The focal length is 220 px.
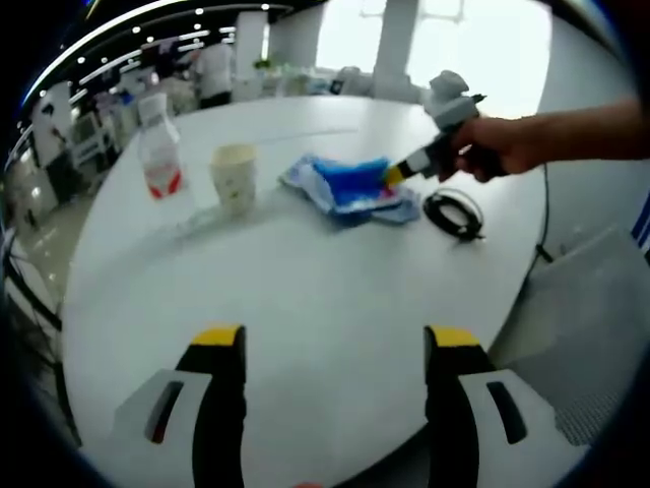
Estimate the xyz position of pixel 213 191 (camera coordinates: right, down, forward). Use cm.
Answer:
(-18.9, -7.4, 29.7)

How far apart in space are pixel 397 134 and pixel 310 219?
52.3cm

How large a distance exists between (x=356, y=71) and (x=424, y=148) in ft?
8.638

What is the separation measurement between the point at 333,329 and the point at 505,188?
65.4 cm

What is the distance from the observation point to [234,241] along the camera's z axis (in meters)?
0.234

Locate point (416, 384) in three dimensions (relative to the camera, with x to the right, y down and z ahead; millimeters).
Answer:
(72, 126, 145)

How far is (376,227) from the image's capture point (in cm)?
28.2

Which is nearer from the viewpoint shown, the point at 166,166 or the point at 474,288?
the point at 166,166

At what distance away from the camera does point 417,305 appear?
20.4 cm

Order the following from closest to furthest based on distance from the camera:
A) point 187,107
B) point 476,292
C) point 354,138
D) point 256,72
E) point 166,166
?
point 166,166
point 476,292
point 354,138
point 187,107
point 256,72

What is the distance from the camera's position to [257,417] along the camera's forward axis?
114mm

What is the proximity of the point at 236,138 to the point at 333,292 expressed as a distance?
0.461m

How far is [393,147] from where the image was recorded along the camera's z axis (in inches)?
20.36

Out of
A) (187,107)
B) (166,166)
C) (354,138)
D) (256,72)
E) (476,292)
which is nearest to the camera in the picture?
(166,166)

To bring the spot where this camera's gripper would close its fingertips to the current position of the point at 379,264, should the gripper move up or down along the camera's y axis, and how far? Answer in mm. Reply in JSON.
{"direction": "up", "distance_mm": 22}

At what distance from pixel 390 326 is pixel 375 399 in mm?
70

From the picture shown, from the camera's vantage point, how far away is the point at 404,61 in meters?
2.032

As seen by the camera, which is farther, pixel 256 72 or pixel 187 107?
pixel 256 72

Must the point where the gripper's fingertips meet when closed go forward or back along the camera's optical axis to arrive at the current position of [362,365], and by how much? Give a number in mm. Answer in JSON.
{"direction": "forward", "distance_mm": 33}

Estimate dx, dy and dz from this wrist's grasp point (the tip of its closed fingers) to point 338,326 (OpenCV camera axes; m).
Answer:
(0.007, 0.027, 0.057)

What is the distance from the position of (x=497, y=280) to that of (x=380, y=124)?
65.2cm

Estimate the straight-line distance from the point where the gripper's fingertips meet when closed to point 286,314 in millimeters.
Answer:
72

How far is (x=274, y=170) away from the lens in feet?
1.173

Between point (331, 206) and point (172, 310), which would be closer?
point (172, 310)

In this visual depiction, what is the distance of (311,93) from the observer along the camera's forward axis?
2391 mm

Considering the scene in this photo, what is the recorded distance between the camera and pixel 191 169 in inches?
13.53

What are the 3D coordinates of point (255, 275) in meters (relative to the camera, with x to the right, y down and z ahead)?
(-0.079, 0.036, 0.207)
